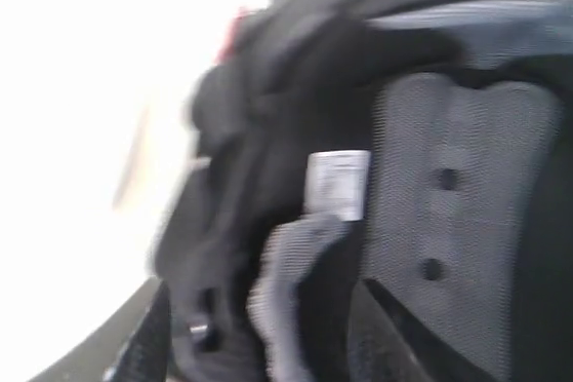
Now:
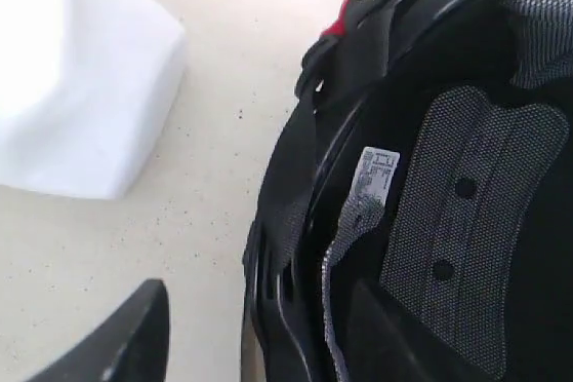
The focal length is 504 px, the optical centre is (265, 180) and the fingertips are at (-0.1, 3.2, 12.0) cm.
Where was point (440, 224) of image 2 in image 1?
[420, 220]
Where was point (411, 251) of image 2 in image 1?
[390, 251]
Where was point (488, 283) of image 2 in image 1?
[487, 279]
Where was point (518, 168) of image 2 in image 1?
[503, 153]
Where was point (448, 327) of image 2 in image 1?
[440, 330]
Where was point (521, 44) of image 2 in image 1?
[444, 36]
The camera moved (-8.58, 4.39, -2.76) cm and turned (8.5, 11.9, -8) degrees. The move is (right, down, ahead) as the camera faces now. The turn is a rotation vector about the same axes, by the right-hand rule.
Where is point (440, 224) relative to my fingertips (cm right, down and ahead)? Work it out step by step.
Match in image 1: (420, 220)
Lens distortion: small
Without the rotation = (420, 220) rotated by (-8.5, -11.9, 8) degrees = (301, 307)
Disparity in x = 301 - 440 = -139 px
Pixels from centre = 301 - 265 = 36 px
Depth = (focal length * move right - pixels from centre * move ahead) / disparity = (504 * (-8.58) - 36 * (-2.76)) / (-139) = (-4324.32 - (-99.36)) / (-139) = -4224.96 / (-139) = 30.4 cm
Right of the camera = (x - centre x) * depth / focal length = (440 - 265) * 30.4 / 504 = 10.6 cm
Down from the camera = (y - centre y) * depth / focal length = (224 - 180) * 30.4 / 504 = 2.7 cm
Offset = (right, down, depth) - fingertips = (10.6, 2.7, 30.4) - (-0.1, 3.2, 12.0) = (10.7, -0.5, 18.4) cm
Is that point where the fingertips would close? no
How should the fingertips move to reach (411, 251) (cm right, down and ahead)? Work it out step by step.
Match in image 1: (390, 251)
Lens distortion: small
Without the rotation = (390, 251) rotated by (-8.5, -11.9, 8) degrees = (269, 336)
Disparity in x = 269 - 411 = -142 px
Pixels from centre = 269 - 265 = 4 px
Depth = (focal length * move right - pixels from centre * move ahead) / disparity = (504 * (-8.58) - 4 * (-2.76)) / (-142) = (-4324.32 - (-11.04)) / (-142) = -4313.28 / (-142) = 30.4 cm
Right of the camera = (x - centre x) * depth / focal length = (411 - 265) * 30.4 / 504 = 8.8 cm
Down from the camera = (y - centre y) * depth / focal length = (251 - 180) * 30.4 / 504 = 4.3 cm
Offset = (right, down, depth) - fingertips = (8.8, 4.3, 30.4) - (-0.1, 3.2, 12.0) = (8.9, 1.1, 18.4) cm
Is that point where the fingertips would close? no
